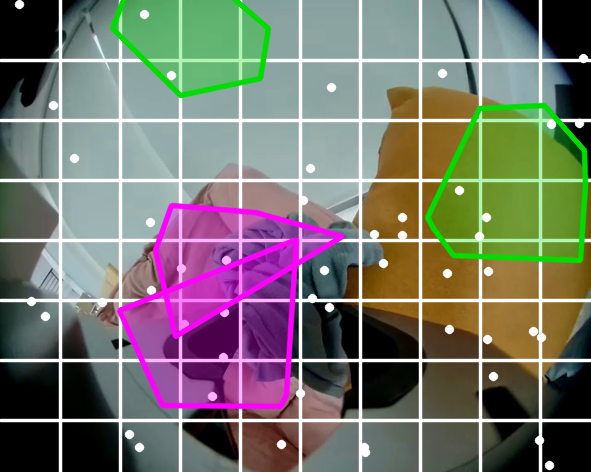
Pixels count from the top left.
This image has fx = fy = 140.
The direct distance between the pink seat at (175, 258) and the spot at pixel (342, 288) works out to 0.30 m.
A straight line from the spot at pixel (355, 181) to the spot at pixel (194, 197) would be 0.63 m long.
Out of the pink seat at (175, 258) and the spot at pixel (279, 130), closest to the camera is the pink seat at (175, 258).
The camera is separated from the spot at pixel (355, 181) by 0.60 m.
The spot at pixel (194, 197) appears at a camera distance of 0.29 m.
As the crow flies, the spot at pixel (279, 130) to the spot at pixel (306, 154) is 0.13 m.
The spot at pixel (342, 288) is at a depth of 0.11 m.
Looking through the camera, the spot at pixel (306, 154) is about 0.50 m away.
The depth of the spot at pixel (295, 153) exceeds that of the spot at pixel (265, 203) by 0.23 m.
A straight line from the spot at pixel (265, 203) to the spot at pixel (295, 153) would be 0.35 m long.
